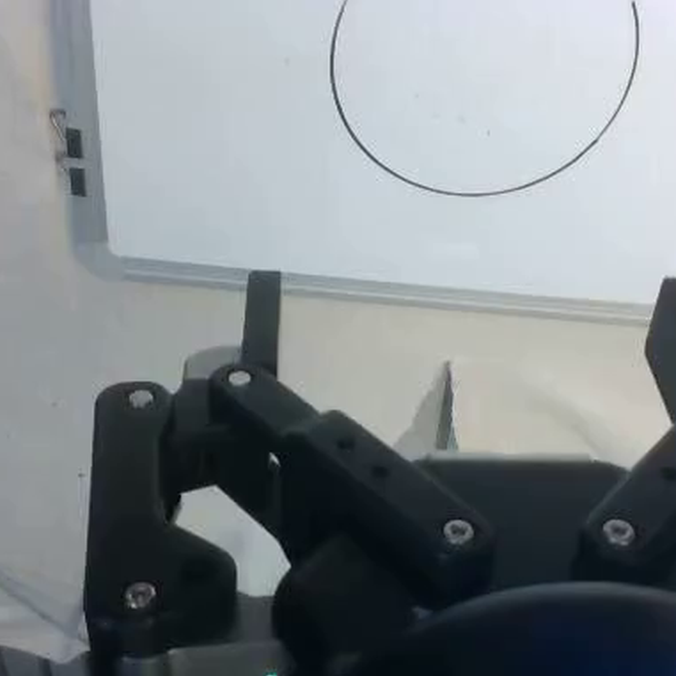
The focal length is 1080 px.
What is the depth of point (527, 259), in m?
0.63
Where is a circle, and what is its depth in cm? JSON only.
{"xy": [485, 86], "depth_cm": 54.5}
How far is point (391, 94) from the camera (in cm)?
55.1
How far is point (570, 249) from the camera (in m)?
0.62
